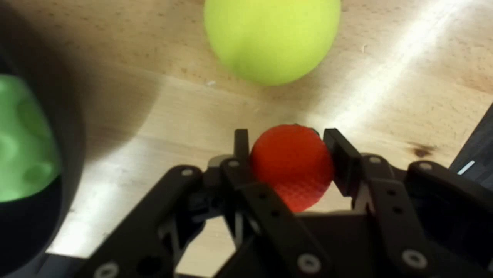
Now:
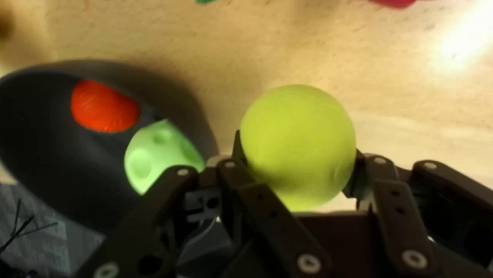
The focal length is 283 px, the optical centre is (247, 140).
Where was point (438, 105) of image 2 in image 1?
[353, 103]
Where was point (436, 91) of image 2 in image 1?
[353, 86]
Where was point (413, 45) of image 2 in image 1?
hidden
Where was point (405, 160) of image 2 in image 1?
hidden
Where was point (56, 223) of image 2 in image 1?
out of view
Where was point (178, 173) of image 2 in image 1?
on the gripper
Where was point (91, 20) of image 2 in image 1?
out of view
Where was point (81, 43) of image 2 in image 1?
out of view
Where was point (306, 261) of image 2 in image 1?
on the gripper
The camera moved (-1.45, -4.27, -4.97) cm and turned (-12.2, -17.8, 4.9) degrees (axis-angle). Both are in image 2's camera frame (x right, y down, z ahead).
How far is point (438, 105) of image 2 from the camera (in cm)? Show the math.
In image 1: (353, 103)
Lens distortion: small
Corrected for the turn = (353, 103) rotated by (12.2, 17.8, -4.9) degrees = (475, 8)
Disparity in y = 8 − 105 = -97 px
Pixels from centre = 8 − 140 = -132 px
Depth = (focal length × move down − pixels from centre × move ahead) / disparity = (283 × (-4.27) − (-132) × (-4.97)) / (-97) = (-1208.41 − 656.04) / (-97) = -1864.45 / (-97) = 19.2 cm
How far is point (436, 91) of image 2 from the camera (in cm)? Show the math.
In image 1: (353, 86)
Lens distortion: small
Corrected for the turn = (353, 86) rotated by (12.2, 17.8, -4.9) degrees = (476, -15)
Disparity in y = -15 − 91 = -106 px
Pixels from centre = -15 − 140 = -155 px
Depth = (focal length × move down − pixels from centre × move ahead) / disparity = (283 × (-4.27) − (-155) × (-4.97)) / (-106) = (-1208.41 − 770.35) / (-106) = -1978.76 / (-106) = 18.7 cm
